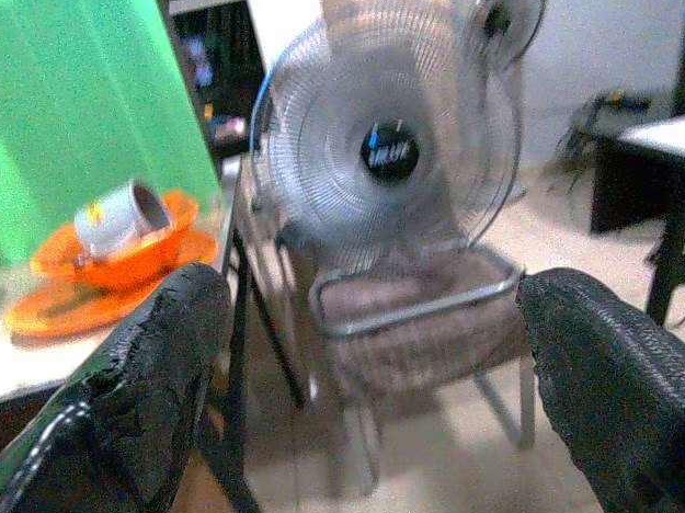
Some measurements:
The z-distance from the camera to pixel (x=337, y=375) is 774 millimetres.
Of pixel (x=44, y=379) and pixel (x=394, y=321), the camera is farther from pixel (x=394, y=321).
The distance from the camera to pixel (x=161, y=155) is 638 millimetres.
